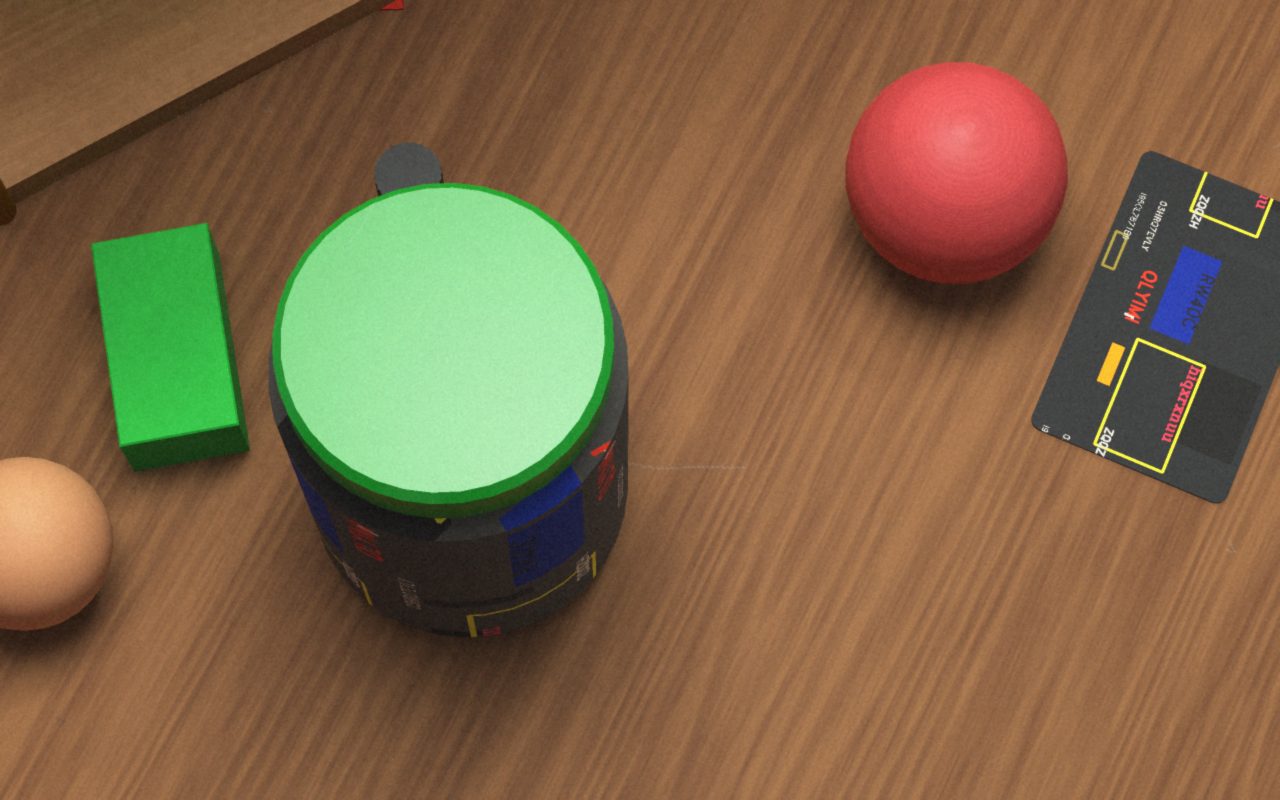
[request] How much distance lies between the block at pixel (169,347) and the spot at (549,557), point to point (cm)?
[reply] The estimated distance from the spot at (549,557) to the block at pixel (169,347) is 12.2 cm.
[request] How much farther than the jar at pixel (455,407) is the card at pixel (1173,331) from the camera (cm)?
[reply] The depth gap between the jar at pixel (455,407) and the farther card at pixel (1173,331) is 12.9 cm.
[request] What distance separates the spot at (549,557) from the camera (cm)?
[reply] From the viewpoint of this photo, the spot at (549,557) is 62.0 cm away.
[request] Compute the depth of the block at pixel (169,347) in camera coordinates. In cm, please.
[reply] Measured from the camera, the block at pixel (169,347) is 67.4 cm away.
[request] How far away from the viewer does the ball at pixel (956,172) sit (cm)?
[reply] The camera's distance to the ball at pixel (956,172) comes out to 65.6 cm.
